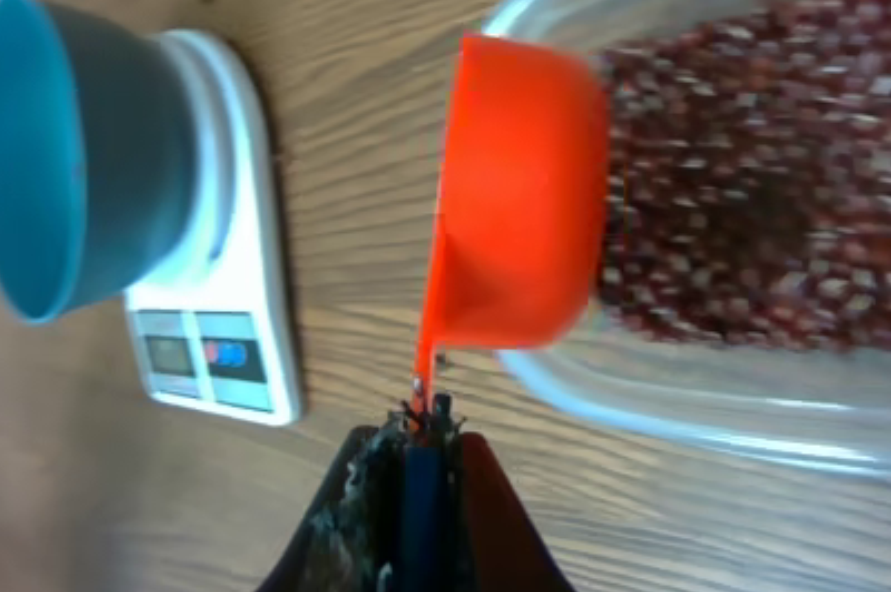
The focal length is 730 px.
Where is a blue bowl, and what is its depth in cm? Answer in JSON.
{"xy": [81, 127], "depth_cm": 30.3}
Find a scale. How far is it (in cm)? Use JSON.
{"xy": [210, 319], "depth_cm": 40.0}
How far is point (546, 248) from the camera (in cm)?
12.1
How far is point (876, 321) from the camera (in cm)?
17.1
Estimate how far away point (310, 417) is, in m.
0.38
